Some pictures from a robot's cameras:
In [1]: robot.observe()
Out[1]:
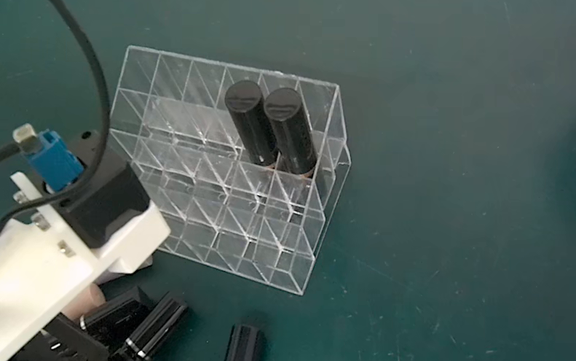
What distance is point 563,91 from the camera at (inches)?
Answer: 14 inches.
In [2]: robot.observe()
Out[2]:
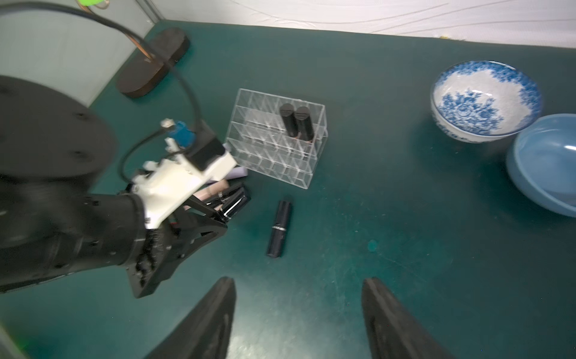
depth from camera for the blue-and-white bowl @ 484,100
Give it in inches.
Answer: 12 inches.
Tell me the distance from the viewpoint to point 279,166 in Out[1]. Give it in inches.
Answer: 12 inches.
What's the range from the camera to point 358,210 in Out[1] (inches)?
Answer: 13 inches.
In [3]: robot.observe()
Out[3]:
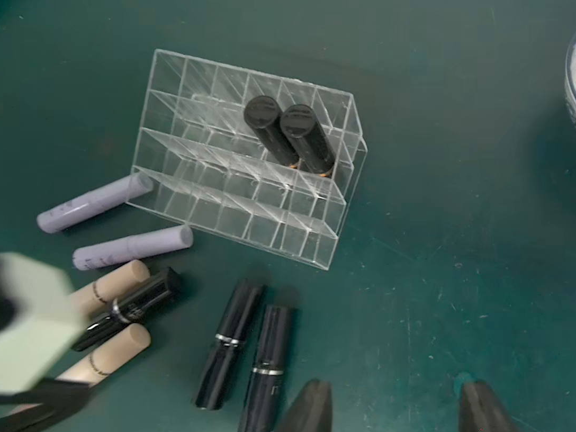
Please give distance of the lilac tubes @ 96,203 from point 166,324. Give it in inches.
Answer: 4 inches.
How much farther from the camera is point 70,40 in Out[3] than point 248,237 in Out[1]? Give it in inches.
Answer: 4 inches.
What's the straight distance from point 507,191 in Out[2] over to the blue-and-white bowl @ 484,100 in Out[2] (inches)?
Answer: 5 inches.
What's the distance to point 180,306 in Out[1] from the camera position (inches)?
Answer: 12 inches.
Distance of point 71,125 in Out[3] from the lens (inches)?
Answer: 15 inches.
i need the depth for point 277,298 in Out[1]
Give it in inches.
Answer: 12 inches.
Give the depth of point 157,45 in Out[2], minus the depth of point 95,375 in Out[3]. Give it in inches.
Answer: 10 inches.
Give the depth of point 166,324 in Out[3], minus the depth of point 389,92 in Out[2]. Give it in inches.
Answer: -2 inches.
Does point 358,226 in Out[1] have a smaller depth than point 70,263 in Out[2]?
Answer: No.
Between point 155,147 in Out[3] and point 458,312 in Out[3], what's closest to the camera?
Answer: Point 458,312 in Out[3].
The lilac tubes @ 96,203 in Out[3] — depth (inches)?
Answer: 13 inches.
